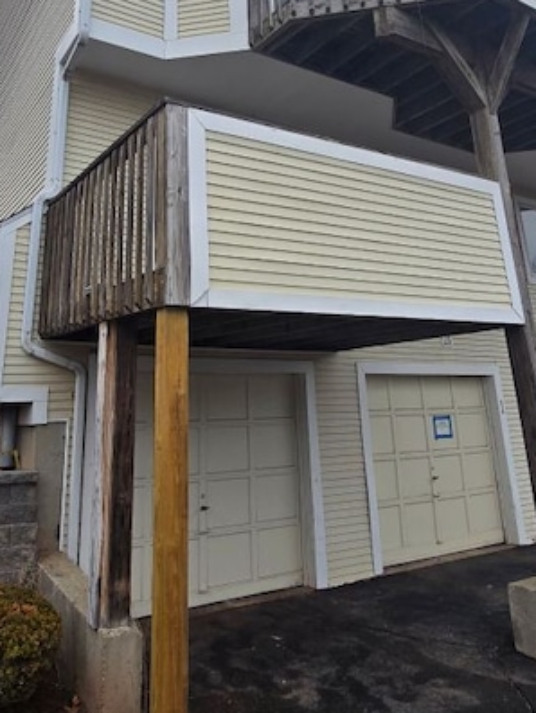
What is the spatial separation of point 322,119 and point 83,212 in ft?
14.3

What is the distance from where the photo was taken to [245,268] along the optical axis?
414cm

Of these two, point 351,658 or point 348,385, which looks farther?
point 348,385

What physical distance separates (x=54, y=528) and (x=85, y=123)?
14.1 feet

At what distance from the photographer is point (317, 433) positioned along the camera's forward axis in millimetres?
8197

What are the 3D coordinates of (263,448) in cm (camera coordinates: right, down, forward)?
(-9, 99, 794)

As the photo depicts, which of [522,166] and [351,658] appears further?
[522,166]

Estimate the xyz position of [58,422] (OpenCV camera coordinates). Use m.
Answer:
(-2.11, 0.58, 6.26)

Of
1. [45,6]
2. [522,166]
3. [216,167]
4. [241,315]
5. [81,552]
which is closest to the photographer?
[216,167]

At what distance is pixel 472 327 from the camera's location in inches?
235

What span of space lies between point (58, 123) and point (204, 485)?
4.47 metres

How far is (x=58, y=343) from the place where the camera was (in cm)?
615

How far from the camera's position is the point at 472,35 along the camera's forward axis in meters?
6.10

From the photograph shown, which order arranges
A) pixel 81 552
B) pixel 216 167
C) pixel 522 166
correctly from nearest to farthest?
pixel 216 167, pixel 81 552, pixel 522 166

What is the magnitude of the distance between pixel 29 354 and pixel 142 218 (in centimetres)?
267

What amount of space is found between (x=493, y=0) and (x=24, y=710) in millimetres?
7286

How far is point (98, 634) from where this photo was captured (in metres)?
4.54

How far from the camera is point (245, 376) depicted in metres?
7.79

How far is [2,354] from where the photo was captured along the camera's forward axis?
5969 millimetres

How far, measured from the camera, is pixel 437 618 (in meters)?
7.28

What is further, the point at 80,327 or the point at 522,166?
the point at 522,166

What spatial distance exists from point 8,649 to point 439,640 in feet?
13.3

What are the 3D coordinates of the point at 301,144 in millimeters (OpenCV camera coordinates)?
(269, -1700, 4560)
